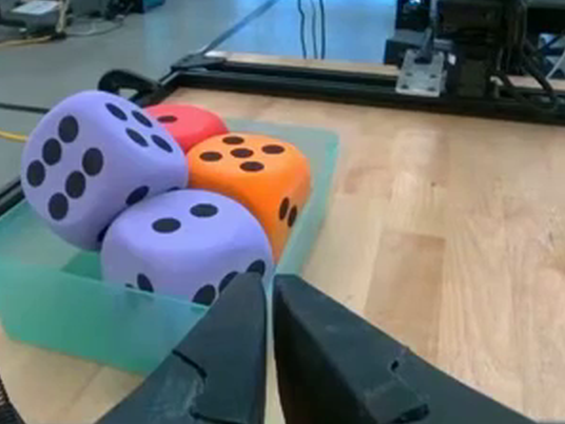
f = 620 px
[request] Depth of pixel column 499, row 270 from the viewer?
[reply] around 48.1 centimetres
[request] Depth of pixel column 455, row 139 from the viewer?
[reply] around 68.8 centimetres
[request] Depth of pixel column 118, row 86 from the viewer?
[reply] around 73.8 centimetres
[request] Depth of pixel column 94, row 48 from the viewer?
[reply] around 374.2 centimetres
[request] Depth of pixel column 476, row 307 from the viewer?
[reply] around 44.6 centimetres
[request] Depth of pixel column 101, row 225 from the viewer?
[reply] around 37.9 centimetres
